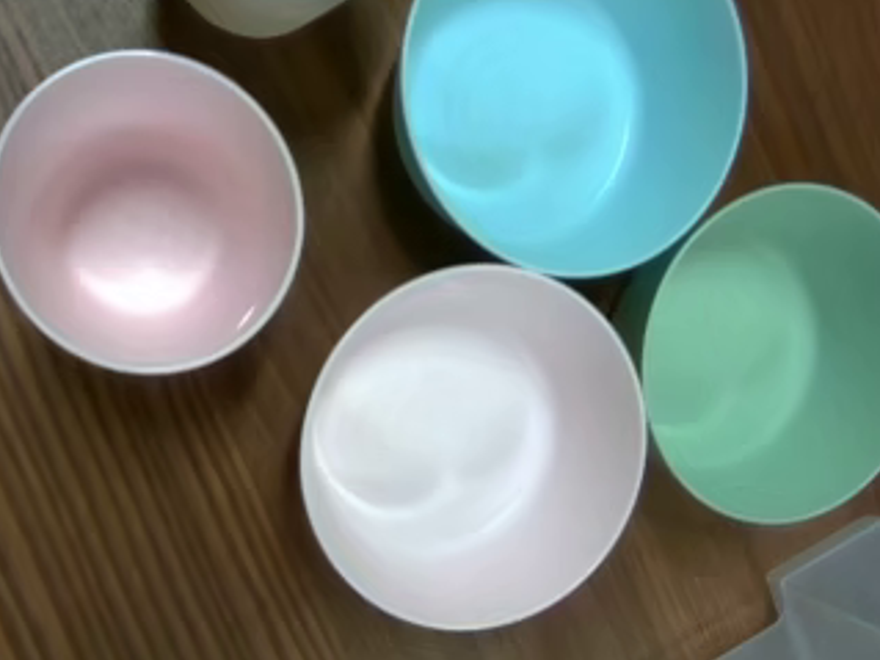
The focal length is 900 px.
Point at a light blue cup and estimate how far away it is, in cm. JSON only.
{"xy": [575, 75], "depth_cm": 32.4}
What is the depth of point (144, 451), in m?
0.308
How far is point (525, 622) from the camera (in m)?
0.353
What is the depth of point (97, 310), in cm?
29.4
